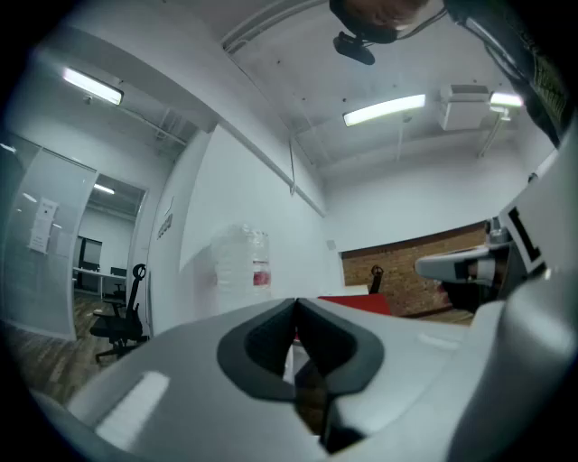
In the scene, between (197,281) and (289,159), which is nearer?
(197,281)

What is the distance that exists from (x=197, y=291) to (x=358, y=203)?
2.62 m

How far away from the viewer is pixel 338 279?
2.20 metres

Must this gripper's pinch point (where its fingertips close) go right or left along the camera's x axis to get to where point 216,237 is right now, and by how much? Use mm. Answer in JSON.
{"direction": "left", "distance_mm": 334}

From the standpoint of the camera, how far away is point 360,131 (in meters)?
1.69

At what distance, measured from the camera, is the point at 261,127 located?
1164 millimetres

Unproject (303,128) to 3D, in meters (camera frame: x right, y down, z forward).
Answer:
(0.192, -1.503, 1.707)

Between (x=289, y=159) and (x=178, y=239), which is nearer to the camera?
(x=178, y=239)

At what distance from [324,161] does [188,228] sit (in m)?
2.50

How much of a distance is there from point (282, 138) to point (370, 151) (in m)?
1.63

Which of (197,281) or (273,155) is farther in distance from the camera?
(273,155)

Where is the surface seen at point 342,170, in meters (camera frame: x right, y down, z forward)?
(1.068, -1.238, 2.561)

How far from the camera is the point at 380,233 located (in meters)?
2.07

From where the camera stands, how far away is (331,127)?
1.69 metres

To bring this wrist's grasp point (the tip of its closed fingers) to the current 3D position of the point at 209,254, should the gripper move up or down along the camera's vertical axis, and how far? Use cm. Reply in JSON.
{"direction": "down", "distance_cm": 7.0}

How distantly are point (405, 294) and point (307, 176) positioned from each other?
8.437 feet

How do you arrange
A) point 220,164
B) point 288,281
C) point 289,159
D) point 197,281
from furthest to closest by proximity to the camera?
point 289,159 → point 288,281 → point 220,164 → point 197,281

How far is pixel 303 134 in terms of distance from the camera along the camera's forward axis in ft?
6.02

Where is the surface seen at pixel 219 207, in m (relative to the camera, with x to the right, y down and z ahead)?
(-0.414, -0.140, 0.736)

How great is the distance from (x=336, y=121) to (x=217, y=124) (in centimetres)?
164.1

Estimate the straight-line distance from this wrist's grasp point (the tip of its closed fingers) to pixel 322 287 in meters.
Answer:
1.97

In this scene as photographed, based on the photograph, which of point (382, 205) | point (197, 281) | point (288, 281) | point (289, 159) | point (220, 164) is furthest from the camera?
point (382, 205)

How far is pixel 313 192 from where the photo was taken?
2140mm

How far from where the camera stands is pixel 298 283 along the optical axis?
131.7 centimetres

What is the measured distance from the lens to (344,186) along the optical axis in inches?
100.73

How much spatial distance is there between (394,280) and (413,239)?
2.526 feet

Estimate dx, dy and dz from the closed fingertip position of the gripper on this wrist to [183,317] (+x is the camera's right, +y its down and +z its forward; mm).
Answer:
(-473, 322, 330)
